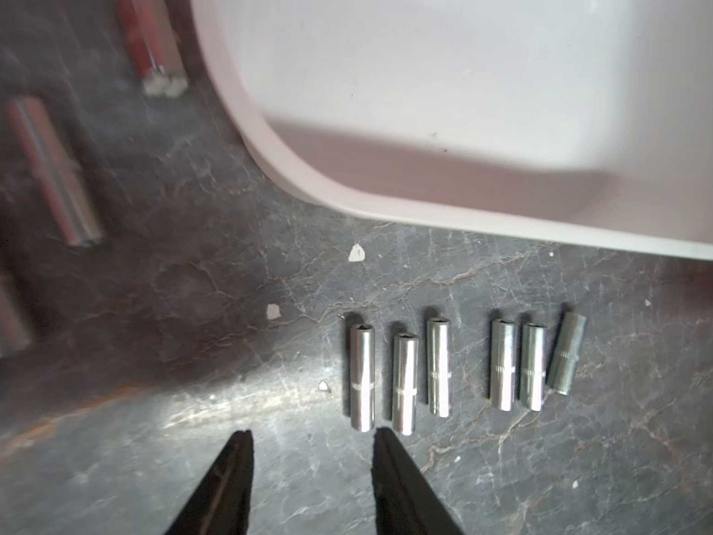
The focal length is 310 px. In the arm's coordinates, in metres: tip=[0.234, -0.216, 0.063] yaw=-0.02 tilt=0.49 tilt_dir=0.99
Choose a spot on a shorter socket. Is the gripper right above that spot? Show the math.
Shorter socket: at (404, 339)
Spot straight below the gripper: (281, 376)
Gap right in the image ≈ 0.064 m
Gap up in the image ≈ 0.012 m
Image right, in the arm's axes = (cos(yaw), sin(yaw)) = (cos(-0.02), sin(-0.02)) = (1.000, -0.020)
Image up, in the arm's axes = (-sin(yaw), cos(yaw)) = (0.020, 1.000)
Move = gap right × image right + gap up × image up = 0.064 × (1.000, -0.020) + 0.012 × (0.020, 1.000) = (0.064, 0.011) m
Target = tip + move = (0.234, -0.216) + (0.064, 0.011) = (0.298, -0.205) m
Length of the move = √(0.064² + 0.011²) = 0.065 m
Lined up (within 0.02 m)? 0.065 ≥ 0.02, so no
